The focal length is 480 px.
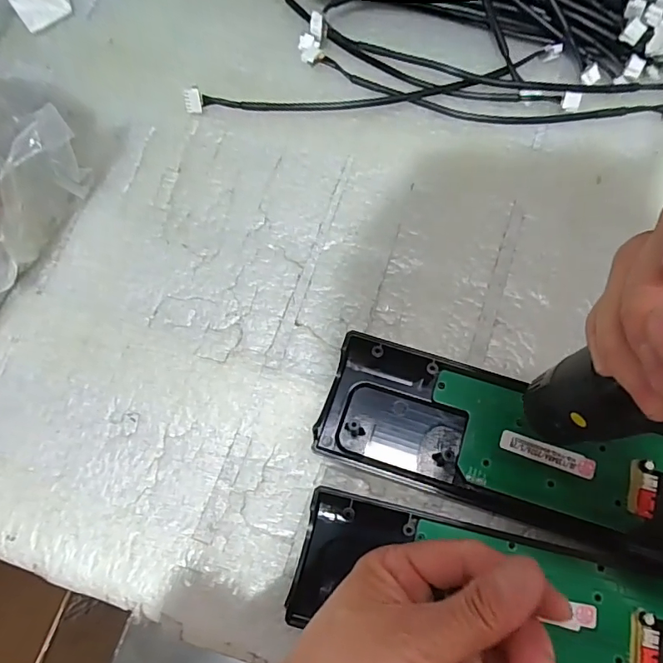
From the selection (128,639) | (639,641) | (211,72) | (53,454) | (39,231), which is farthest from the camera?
(128,639)

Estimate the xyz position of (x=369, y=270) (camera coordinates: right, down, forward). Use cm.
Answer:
(2.4, -3.6, 29.6)

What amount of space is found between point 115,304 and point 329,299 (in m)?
0.129

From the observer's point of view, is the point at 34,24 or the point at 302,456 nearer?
the point at 302,456

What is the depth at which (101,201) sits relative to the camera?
328mm

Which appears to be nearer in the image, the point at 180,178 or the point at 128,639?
the point at 180,178

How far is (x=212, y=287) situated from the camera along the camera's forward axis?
0.300 m

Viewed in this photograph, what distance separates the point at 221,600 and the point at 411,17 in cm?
38.8

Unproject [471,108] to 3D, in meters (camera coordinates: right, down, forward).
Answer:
(0.093, -0.145, 0.326)

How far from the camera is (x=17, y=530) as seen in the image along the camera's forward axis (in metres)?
0.262

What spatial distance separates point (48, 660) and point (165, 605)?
0.685m

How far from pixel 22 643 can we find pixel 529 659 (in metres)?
0.787

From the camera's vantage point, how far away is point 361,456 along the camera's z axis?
0.258 meters

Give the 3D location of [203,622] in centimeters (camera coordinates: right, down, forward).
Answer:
(-6.6, 15.1, 24.1)

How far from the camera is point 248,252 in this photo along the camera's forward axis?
1.003ft

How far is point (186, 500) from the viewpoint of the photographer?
259 mm

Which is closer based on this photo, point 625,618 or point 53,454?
point 625,618

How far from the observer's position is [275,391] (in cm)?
27.7

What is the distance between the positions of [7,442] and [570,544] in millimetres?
312

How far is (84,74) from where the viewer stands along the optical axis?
364mm

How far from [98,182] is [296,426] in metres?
0.208

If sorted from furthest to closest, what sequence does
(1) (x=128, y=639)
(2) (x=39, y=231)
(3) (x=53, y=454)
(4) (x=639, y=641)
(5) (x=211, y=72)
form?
(1) (x=128, y=639) → (5) (x=211, y=72) → (2) (x=39, y=231) → (3) (x=53, y=454) → (4) (x=639, y=641)

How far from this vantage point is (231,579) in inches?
9.61
